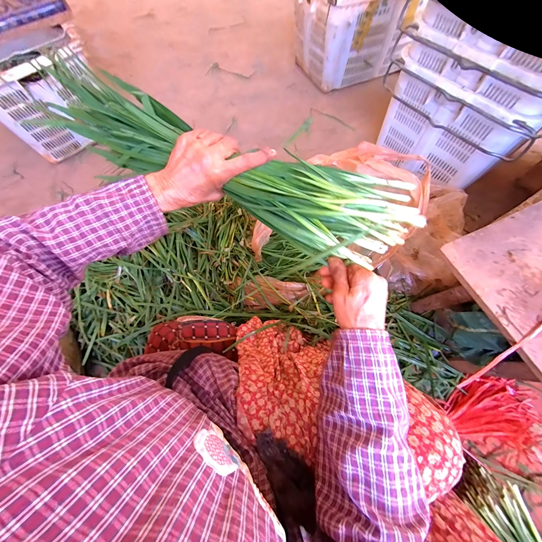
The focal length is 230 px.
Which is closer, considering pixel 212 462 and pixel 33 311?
pixel 212 462

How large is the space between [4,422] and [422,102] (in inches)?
45.96

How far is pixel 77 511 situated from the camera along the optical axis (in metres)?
0.129

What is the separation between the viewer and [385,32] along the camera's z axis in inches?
43.71

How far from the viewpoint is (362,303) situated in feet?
0.869

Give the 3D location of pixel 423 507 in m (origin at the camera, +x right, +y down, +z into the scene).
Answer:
(0.144, 0.222, 0.217)

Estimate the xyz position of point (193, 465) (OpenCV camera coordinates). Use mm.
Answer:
(-64, 159, 188)

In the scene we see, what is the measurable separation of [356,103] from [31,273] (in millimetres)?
1444

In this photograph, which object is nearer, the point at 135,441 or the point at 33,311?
the point at 135,441

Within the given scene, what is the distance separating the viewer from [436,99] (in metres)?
0.756

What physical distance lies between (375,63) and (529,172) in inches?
35.82

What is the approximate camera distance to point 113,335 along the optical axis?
71.2 centimetres

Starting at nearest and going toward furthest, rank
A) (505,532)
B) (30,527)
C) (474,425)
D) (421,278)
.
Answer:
(30,527) → (505,532) → (474,425) → (421,278)

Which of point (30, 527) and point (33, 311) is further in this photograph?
point (33, 311)

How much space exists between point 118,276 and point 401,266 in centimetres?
91.7

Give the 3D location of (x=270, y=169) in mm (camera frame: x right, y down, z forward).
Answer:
(-1, -135, 306)

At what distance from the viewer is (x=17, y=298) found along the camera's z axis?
235 millimetres

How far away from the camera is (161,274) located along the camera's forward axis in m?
0.715

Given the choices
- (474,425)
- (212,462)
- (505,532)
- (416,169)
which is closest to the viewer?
(212,462)

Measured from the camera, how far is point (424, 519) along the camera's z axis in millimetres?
209

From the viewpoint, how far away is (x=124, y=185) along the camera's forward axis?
0.297m

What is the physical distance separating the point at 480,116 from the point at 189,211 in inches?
37.01

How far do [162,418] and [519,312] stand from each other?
0.556m
